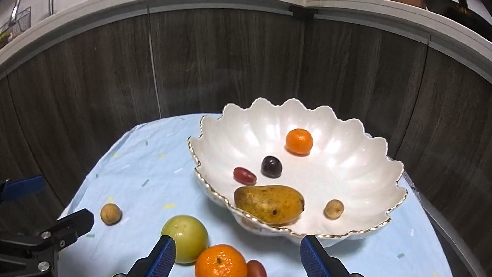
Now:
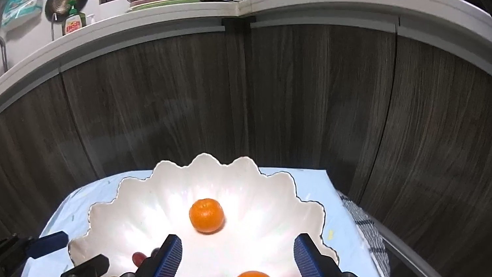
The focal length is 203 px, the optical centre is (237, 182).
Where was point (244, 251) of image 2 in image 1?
[329, 170]
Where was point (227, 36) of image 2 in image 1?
[293, 20]
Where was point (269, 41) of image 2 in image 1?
[330, 32]
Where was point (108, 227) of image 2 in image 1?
[215, 140]
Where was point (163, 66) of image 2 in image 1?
[242, 32]
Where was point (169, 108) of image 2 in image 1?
[240, 69]
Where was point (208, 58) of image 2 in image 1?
[276, 34]
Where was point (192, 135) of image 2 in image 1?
[253, 96]
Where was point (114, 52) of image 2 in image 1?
[203, 10]
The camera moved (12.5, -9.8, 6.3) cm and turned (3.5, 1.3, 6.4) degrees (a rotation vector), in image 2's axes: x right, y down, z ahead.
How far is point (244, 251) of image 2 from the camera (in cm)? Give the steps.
In image 1: (329, 170)
Lens distortion: too large to triangulate
Depth: about 23.3 cm
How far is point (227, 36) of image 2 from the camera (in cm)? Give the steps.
In image 1: (293, 20)
Lens distortion: too large to triangulate
Depth: about 40.6 cm
